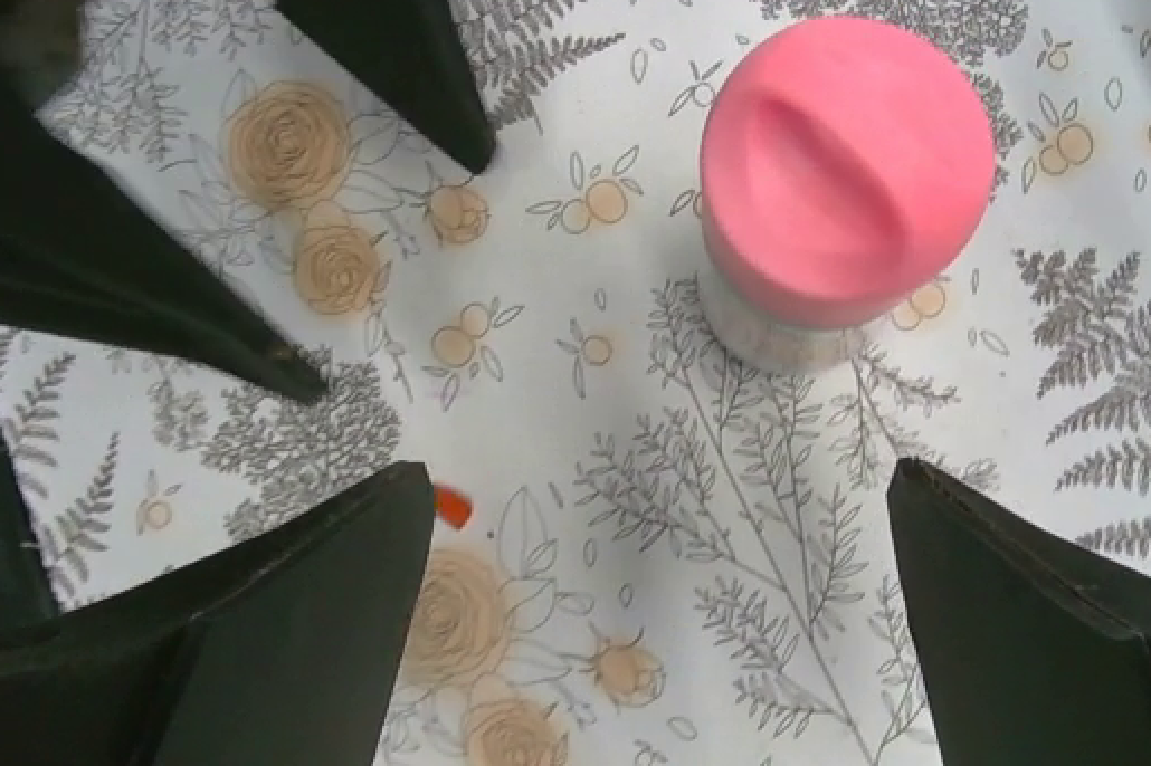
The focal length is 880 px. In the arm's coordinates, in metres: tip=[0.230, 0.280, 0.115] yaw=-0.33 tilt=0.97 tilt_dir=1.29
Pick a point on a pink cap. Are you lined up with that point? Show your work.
Pink cap: at (848, 148)
Where the gripper would land if lowered straight down: (689, 472)
Offset right in the picture ≈ 0.027 m
Offset up in the picture ≈ 0.043 m
Picture right, in the arm's axes = (cos(yaw), sin(yaw)) = (cos(-0.33), sin(-0.33)) = (0.946, -0.324)
Picture up, in the arm's axes = (-sin(yaw), cos(yaw)) = (0.324, 0.946)
Move = offset right × picture right + offset up × picture up = 0.027 × (0.946, -0.324) + 0.043 × (0.324, 0.946) = (0.039, 0.032) m
New position = tip + move = (0.230, 0.280) + (0.039, 0.032) = (0.269, 0.312) m
Distance to move = √(0.039² + 0.032²) = 0.050 m
Lined up (within 0.02 m)? 0.050 ≥ 0.02, so no
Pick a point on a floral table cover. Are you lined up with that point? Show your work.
Floral table cover: at (658, 700)
Where the gripper would land if lowered straight down: (689, 472)
Offset right in the picture ≈ -0.009 m
Offset up in the picture ≈ -0.063 m
Picture right, in the arm's axes = (cos(yaw), sin(yaw)) = (cos(-0.33), sin(-0.33)) = (0.946, -0.324)
Picture up, in the arm's axes = (-sin(yaw), cos(yaw)) = (0.324, 0.946)
Move = offset right × picture right + offset up × picture up = -0.009 × (0.946, -0.324) + (-0.063) × (0.324, 0.946) = (-0.029, -0.057) m
New position = tip + move = (0.230, 0.280) + (-0.029, -0.057) = (0.201, 0.223) m
Distance to move = √((-0.029)² + (-0.057)²) = 0.064 m
Lined up (within 0.02 m)? 0.064 ≥ 0.02, so no
